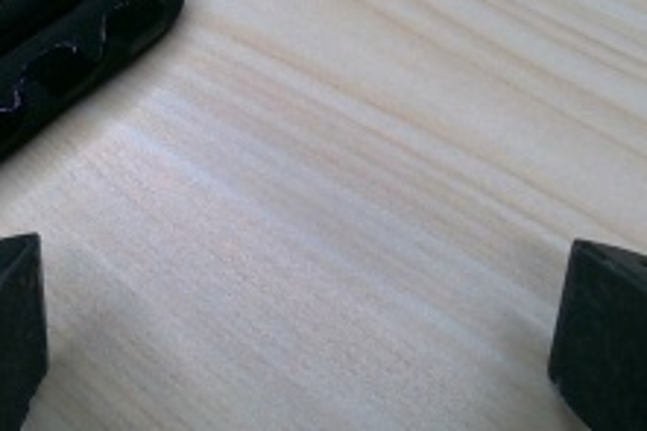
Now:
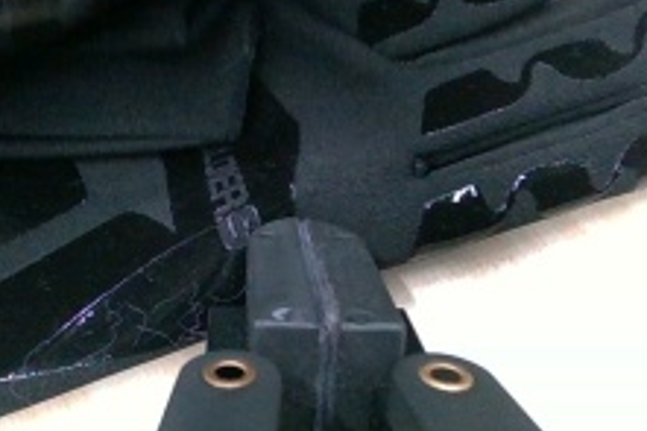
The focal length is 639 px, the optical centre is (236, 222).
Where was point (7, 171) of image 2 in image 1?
out of view
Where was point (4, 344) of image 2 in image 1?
out of view
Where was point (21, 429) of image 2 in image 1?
out of view
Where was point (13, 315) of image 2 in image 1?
out of view
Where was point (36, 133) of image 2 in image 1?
out of view
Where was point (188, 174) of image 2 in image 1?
moved
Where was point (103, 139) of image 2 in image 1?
out of view
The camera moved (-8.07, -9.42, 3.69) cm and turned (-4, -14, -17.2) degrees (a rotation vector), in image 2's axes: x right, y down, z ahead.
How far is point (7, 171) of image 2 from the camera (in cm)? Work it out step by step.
Same point in image 1: out of view, so can't triangulate
Depth by eye ≈ 12.7 cm
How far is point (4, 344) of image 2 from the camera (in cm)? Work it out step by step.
Same point in image 1: out of view, so can't triangulate
Depth by eye ≈ 10.8 cm
